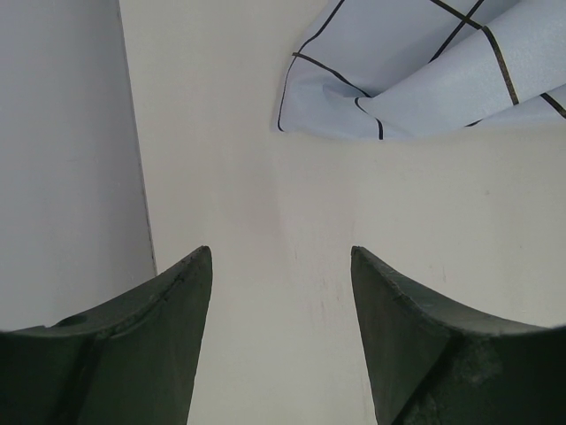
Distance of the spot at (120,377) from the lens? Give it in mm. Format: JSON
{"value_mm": 67}
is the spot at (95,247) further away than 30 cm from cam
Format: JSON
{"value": true}
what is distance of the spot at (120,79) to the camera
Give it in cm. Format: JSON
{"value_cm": 44.9}
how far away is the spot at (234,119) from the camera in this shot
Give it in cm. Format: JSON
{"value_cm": 31.4}
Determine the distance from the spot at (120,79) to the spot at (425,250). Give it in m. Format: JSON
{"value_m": 0.429}
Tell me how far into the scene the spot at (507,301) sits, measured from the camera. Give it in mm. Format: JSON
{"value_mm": 215}
